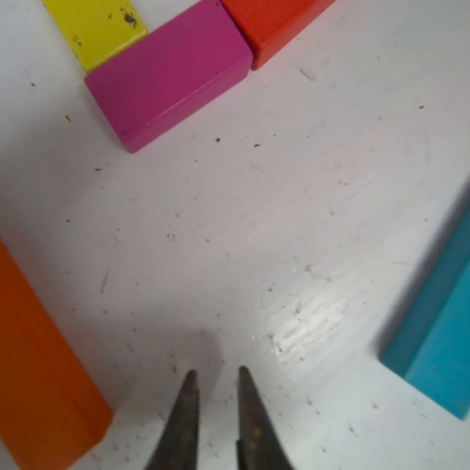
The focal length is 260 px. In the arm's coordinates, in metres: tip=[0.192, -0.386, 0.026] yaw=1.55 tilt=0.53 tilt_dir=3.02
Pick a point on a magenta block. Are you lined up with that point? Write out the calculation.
Magenta block: at (152, 85)
Spot straight below the gripper: (213, 361)
Offset right in the picture ≈ -0.023 m
Offset up in the picture ≈ 0.102 m
Picture right, in the arm's axes = (cos(yaw), sin(yaw)) = (cos(1.55), sin(1.55)) = (0.021, 1.000)
Picture up, in the arm's axes = (-sin(yaw), cos(yaw)) = (-1.000, 0.021)
Move = offset right × picture right + offset up × picture up = -0.023 × (0.021, 1.000) + 0.102 × (-1.000, 0.021) = (-0.102, -0.021) m
Target = tip + move = (0.192, -0.386) + (-0.102, -0.021) = (0.090, -0.407) m
Distance to move = √((-0.102)² + (-0.021)²) = 0.104 m
Lined up (within 0.02 m)? 0.104 ≥ 0.02, so no
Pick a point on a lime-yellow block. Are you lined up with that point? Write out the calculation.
Lime-yellow block: at (100, 26)
Spot straight below the gripper: (213, 361)
Offset right in the picture ≈ -0.044 m
Offset up in the picture ≈ 0.123 m
Picture right, in the arm's axes = (cos(yaw), sin(yaw)) = (cos(1.55), sin(1.55)) = (0.021, 1.000)
Picture up, in the arm's axes = (-sin(yaw), cos(yaw)) = (-1.000, 0.021)
Move = offset right × picture right + offset up × picture up = -0.044 × (0.021, 1.000) + 0.123 × (-1.000, 0.021) = (-0.124, -0.041) m
Target = tip + move = (0.192, -0.386) + (-0.124, -0.041) = (0.068, -0.427) m
Distance to move = √((-0.124)² + (-0.041)²) = 0.131 m
Lined up (within 0.02 m)? 0.131 ≥ 0.02, so no
